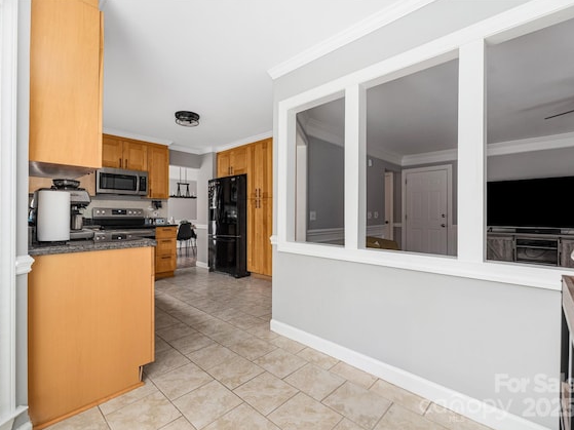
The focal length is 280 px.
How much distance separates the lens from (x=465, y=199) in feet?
5.40

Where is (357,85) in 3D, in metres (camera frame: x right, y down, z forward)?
(0.52, -0.96, 2.11)

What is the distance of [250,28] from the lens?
206 centimetres

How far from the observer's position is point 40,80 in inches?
54.6

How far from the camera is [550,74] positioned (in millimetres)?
2745

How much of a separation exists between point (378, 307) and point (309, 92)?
1.80m

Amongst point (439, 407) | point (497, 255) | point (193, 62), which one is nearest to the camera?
point (439, 407)

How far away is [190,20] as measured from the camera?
77.1 inches

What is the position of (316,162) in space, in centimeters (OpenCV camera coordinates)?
(44, -81, 437)

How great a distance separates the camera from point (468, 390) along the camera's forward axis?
1.66m

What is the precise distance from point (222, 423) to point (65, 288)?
113 centimetres

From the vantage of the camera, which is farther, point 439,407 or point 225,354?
point 225,354

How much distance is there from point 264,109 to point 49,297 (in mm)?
3086

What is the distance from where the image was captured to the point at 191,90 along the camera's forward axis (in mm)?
3115

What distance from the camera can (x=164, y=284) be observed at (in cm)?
445

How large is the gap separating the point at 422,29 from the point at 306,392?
2.42m

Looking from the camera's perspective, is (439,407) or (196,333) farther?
(196,333)

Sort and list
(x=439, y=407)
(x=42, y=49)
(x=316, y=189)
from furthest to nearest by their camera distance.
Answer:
(x=316, y=189)
(x=439, y=407)
(x=42, y=49)

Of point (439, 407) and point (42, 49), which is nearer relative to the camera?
point (42, 49)

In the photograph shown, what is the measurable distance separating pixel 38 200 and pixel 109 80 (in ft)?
5.97

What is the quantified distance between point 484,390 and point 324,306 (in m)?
1.09

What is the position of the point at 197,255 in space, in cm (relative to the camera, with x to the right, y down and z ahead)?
(-198, 88, 610)

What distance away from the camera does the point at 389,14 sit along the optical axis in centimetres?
191
